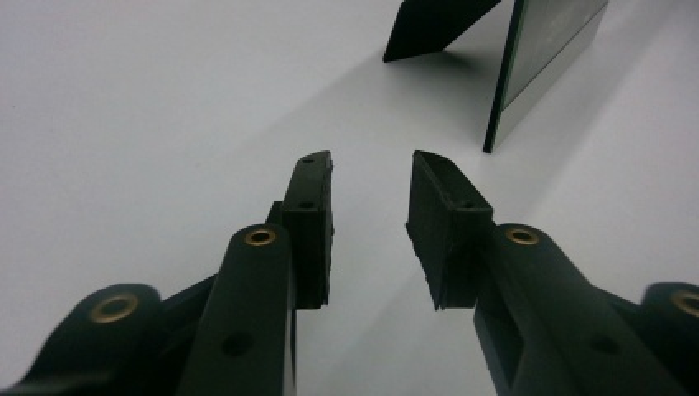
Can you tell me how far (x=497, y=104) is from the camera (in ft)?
0.61

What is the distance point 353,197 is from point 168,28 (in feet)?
0.62

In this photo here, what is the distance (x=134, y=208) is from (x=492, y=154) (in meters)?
0.19

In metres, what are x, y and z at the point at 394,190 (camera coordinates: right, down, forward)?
(0.024, -0.004, 0.189)

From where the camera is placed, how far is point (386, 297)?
0.16m

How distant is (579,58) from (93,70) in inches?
13.24

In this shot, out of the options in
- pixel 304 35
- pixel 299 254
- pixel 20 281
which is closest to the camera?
pixel 299 254

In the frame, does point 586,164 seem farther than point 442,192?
Yes

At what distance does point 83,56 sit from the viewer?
0.23 metres

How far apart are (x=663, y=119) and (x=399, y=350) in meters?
0.24

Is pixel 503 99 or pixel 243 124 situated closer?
pixel 503 99

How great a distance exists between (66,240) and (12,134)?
81mm

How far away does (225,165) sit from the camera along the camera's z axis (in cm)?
19.0

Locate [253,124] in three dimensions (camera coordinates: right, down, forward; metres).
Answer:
(-0.056, -0.043, 0.207)

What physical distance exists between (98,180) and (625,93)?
1.088 feet

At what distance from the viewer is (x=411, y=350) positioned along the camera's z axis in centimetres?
14.6

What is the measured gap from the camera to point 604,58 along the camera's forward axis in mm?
267

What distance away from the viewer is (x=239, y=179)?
0.19 m

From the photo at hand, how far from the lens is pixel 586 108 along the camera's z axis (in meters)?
0.23

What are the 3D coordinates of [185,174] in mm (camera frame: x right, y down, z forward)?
(-85, -13, 185)

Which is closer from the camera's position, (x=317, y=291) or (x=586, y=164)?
(x=317, y=291)

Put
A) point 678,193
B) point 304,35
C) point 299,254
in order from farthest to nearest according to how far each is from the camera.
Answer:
point 304,35
point 678,193
point 299,254

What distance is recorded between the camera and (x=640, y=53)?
27.4 centimetres
